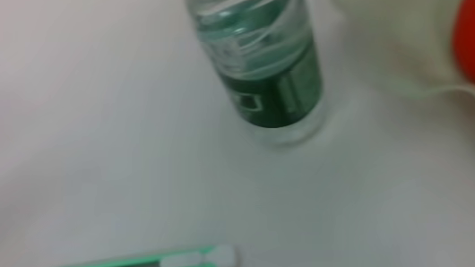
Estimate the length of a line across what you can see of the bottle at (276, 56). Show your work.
Real size ≈ 5.7 cm
Endpoints: (215, 70), (316, 48)
Size in the image = √((316 - 215)² + (70 - 48)²) = 103 px
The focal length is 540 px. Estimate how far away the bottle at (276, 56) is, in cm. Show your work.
Distance = focal length × real size / size in the image = 540 × 5.7 / 103 = 29.9 cm
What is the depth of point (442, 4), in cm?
36.5
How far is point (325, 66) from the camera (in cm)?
38.0
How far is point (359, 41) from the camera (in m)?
0.381
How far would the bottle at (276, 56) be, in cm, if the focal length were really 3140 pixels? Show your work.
Distance = focal length × real size / size in the image = 3140 × 5.7 / 103 = 173.8 cm
